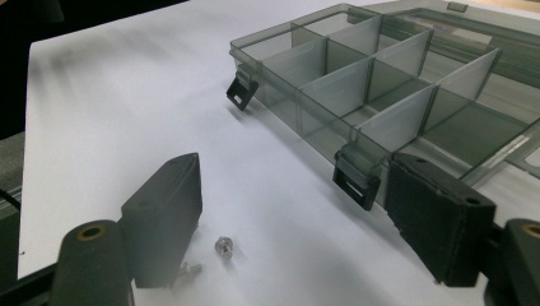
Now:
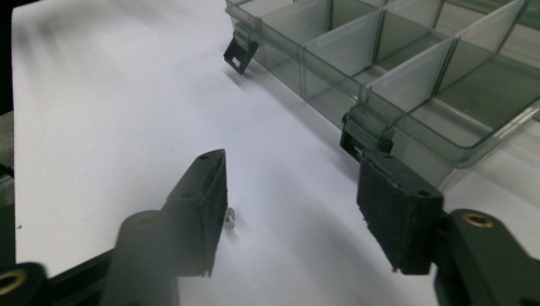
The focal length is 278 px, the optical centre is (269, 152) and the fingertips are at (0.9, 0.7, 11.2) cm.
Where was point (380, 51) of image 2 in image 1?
[370, 93]
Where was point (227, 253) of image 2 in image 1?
[224, 282]
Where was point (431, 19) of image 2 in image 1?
[416, 66]
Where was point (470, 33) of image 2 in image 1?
[449, 81]
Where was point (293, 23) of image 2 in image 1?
[291, 66]
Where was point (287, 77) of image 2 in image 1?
[284, 114]
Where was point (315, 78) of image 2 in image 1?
[309, 117]
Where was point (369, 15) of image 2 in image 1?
[360, 62]
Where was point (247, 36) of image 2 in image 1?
[249, 76]
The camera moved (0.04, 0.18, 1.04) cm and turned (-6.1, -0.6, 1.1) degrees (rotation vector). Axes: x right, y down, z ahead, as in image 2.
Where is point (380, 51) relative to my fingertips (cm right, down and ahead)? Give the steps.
Match in image 1: (370, 93)
Lens distortion: small
Corrected for the turn = (370, 93) rotated by (6.1, 0.6, -1.1) degrees = (375, 59)
Parallax in y = 59 − 51 = 8 px, too small to triangulate
Estimated depth ≈ 18.9 cm
Right of the camera = (x − centre x) × depth ÷ focal length = (380 − 269) × 18.9 ÷ 278 = 7.5 cm
Down from the camera = (y − centre y) × depth ÷ focal length = (51 − 152) × 18.9 ÷ 278 = -6.9 cm
From the fingertips = (right, down, depth) − fingertips = (7.5, -6.9, 18.9) − (0.9, 0.7, 11.2) = (6.6, -7.6, 7.7) cm
Would the fingertips close on that exact spot? no
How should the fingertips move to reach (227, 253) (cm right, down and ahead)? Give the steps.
Match in image 1: (224, 282)
Lens distortion: small
Corrected for the turn = (224, 282) rotated by (6.1, 0.6, -1.1) degrees = (231, 248)
Parallax in y = 248 − 253 = -5 px, too small to triangulate
Estimated depth ≈ 12.8 cm
Right of the camera = (x − centre x) × depth ÷ focal length = (227 − 269) × 12.8 ÷ 278 = -1.9 cm
Down from the camera = (y − centre y) × depth ÷ focal length = (253 − 152) × 12.8 ÷ 278 = 4.7 cm
From the fingertips = (right, down, depth) − fingertips = (-1.9, 4.7, 12.8) − (0.9, 0.7, 11.2) = (-2.8, 4.0, 1.6) cm
Would the fingertips close on that exact spot? no
